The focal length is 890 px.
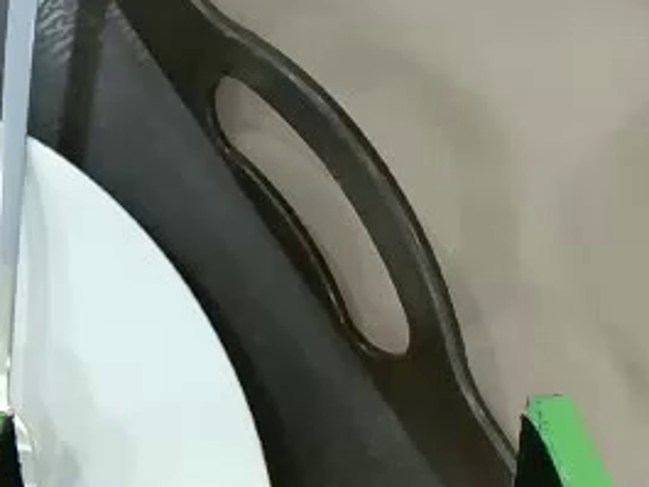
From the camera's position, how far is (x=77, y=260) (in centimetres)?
22.4

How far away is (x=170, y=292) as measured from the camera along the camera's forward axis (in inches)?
8.70

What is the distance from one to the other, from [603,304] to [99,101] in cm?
15.3

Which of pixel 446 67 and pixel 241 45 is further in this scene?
pixel 446 67

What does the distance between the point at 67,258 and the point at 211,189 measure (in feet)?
0.147

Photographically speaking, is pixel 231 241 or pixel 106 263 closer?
pixel 106 263

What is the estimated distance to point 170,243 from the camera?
244mm

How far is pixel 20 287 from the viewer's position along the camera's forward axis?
22.7 centimetres

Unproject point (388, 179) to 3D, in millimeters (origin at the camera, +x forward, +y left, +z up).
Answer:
(227, -16, 16)

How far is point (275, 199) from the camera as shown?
0.786ft

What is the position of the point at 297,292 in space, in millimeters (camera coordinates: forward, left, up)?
(242, 7, -13)

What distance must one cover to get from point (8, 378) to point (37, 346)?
13 mm

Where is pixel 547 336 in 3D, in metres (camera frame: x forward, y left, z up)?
(0.240, -0.062, -0.026)

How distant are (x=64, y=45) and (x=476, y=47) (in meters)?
0.118

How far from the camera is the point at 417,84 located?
0.801ft

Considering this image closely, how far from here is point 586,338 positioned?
0.787 ft

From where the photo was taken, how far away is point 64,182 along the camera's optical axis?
223 millimetres

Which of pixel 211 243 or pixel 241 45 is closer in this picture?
pixel 241 45

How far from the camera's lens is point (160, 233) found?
24.4 cm

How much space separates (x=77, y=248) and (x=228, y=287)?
0.143 ft

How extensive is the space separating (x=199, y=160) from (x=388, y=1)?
0.229 feet
